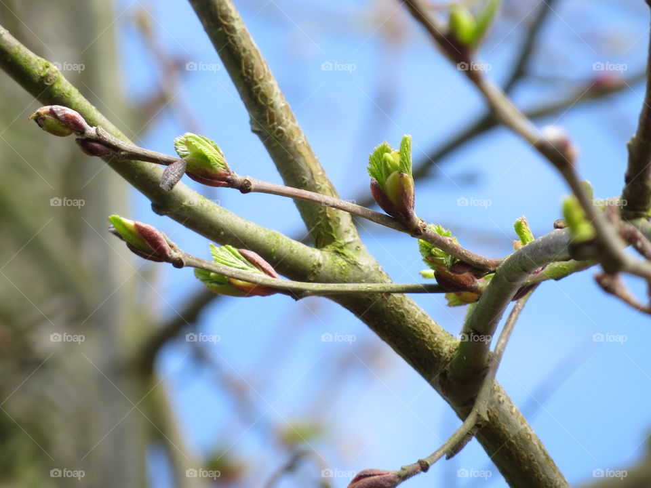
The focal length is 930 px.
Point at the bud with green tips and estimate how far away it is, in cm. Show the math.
Position in the image: (393, 180)
Edge pixels: (387, 142), (401, 221)
Size in the image = sqrt((401 - 387)**2 + (221 - 142)**2) = 80 px
True size ~ 1.4 cm
Depth = focal length * true size / size in the image = 930 * 1.4 / 80 = 16.3 cm
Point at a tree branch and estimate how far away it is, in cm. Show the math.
Position in the image: (478, 405)
Edge pixels: (403, 480), (532, 289)
Size in the image = sqrt((532 - 403)**2 + (480 - 289)**2) = 230 px
True size ~ 4.3 cm
Depth = focal length * true size / size in the image = 930 * 4.3 / 230 = 17.4 cm
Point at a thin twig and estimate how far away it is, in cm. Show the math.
Position in the image: (301, 194)
Edge pixels: (84, 133), (498, 259)
Size in the image = sqrt((498 - 84)**2 + (259 - 133)**2) = 433 px
True size ~ 7.1 cm
Depth = focal length * true size / size in the image = 930 * 7.1 / 433 = 15.2 cm
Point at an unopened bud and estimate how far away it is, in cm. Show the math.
Position in the image: (142, 238)
Edge pixels: (108, 217), (171, 257)
Size in the image = sqrt((171 - 108)**2 + (257 - 217)**2) = 75 px
True size ~ 1.3 cm
Depth = focal length * true size / size in the image = 930 * 1.3 / 75 = 16.1 cm
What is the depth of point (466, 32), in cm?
11.2
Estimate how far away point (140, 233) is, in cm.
16.1
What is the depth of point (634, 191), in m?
0.144
